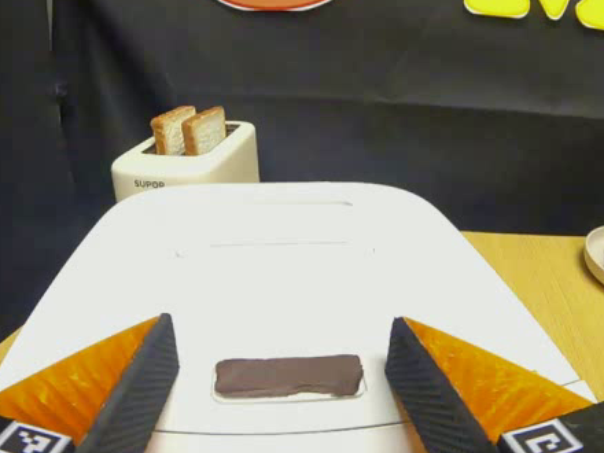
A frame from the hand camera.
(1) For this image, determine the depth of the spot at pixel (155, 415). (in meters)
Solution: Its depth is about 0.117m.
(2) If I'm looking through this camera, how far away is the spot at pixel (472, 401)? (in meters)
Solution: That's 0.098m.
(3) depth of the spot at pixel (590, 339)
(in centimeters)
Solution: Looks like 39.6cm.
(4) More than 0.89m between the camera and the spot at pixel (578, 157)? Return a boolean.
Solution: False
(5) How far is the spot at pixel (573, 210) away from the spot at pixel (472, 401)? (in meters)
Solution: My estimate is 0.746m.
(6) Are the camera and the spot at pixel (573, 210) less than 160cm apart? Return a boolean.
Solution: True
